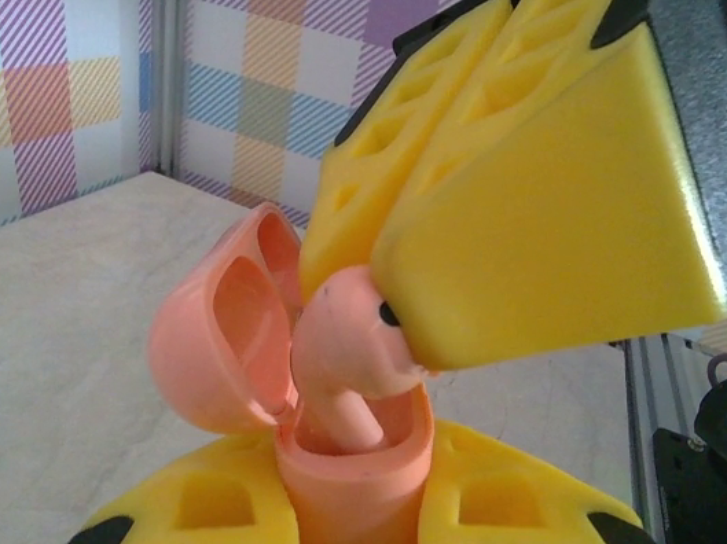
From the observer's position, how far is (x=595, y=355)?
63.1 cm

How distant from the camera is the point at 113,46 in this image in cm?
70.5

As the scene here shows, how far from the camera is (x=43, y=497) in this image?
13.90 inches

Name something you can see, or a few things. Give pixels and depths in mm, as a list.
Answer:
- pinkish-orange charging case [356,477]: 64 mm
- pinkish-orange earbud [345,330]: 57 mm

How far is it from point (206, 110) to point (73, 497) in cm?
61.6

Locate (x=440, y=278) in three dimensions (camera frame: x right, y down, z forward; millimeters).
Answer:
(8, 1, 56)

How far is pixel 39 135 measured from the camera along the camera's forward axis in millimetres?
646

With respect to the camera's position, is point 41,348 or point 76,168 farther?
point 76,168

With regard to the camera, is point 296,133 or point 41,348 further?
point 296,133

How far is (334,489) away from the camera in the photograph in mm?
65

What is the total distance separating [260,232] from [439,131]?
4.1 cm

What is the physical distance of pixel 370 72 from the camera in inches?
27.96

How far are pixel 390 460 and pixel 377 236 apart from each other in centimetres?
2.7

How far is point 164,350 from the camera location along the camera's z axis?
65 millimetres

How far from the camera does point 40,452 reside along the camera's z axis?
14.99 inches

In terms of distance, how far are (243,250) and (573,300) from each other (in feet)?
0.155

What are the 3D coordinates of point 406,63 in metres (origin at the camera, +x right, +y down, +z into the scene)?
(0.008, -0.038, 0.097)
